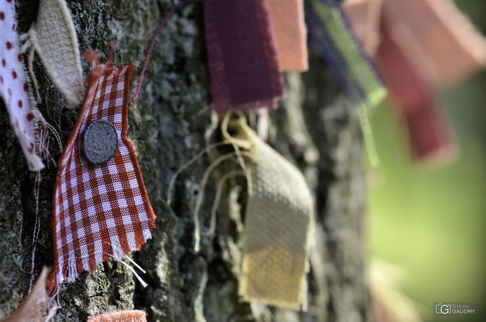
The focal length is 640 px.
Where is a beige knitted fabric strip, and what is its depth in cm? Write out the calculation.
Location: (275, 228)
Edges: (240, 118), (281, 307)
Size in pixels = √((281 - 240)² + (307 - 118)²) = 193 px
True size ≈ 5.7 cm
Distance = focal length · true size / size in pixels = 640 · 5.7 / 193 = 18.9 cm
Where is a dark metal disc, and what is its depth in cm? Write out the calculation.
Location: (99, 142)
Edges: (95, 164), (103, 119)
Size in pixels = √((103 - 95)² + (164 - 119)²) = 46 px
True size ≈ 1.1 cm
Distance = focal length · true size / size in pixels = 640 · 1.1 / 46 = 15.3 cm
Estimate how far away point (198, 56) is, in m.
0.20
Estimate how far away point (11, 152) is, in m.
0.15
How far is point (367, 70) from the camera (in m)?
0.24
